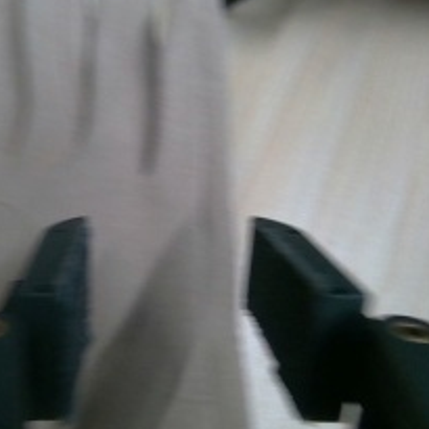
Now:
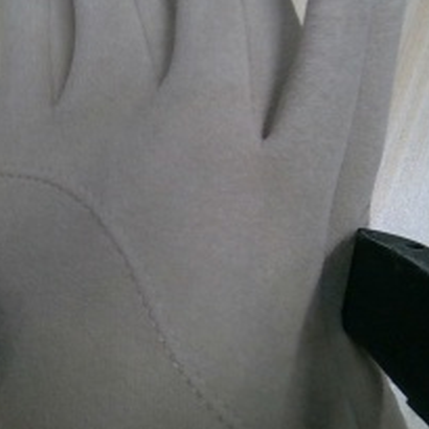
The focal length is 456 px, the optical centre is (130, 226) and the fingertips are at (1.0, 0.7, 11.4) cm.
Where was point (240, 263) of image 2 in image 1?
[130, 256]
